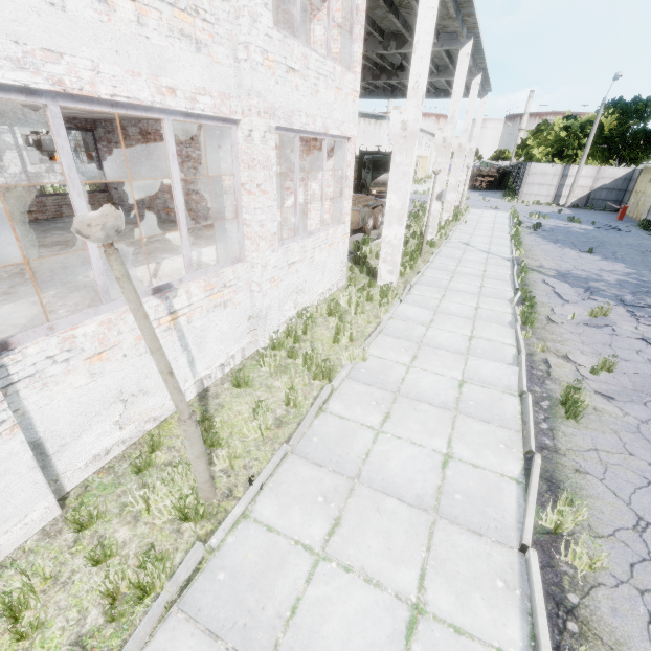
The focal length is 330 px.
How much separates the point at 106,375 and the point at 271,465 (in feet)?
7.61

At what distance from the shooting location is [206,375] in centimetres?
578

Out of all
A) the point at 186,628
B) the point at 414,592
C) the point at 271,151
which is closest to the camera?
the point at 186,628

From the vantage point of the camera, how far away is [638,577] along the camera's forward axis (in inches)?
134

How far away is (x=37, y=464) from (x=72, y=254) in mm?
6688

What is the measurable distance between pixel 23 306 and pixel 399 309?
7826mm

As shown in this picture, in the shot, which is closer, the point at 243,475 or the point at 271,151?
the point at 243,475

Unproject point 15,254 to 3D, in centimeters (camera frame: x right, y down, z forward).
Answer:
(-745, -169, 813)

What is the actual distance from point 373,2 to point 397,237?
323 inches

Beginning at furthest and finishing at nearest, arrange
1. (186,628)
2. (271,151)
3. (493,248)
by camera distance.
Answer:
1. (493,248)
2. (271,151)
3. (186,628)

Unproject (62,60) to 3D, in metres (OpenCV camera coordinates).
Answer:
(-2.35, -2.37, 3.03)

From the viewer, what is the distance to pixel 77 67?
124 inches

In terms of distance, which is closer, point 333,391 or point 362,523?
point 362,523

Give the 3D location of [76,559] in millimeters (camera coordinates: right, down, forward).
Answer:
(-2490, 2345, 3364)

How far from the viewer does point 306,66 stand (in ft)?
20.6

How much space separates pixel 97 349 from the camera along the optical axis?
3.94m

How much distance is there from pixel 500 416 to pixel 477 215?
24085 millimetres

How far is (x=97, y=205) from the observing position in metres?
13.3

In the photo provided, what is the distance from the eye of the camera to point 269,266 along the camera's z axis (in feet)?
20.9

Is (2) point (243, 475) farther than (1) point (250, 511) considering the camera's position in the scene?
Yes

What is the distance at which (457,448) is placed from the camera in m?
4.84

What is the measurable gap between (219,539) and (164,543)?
1.93 ft

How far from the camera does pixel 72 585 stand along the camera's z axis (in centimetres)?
316
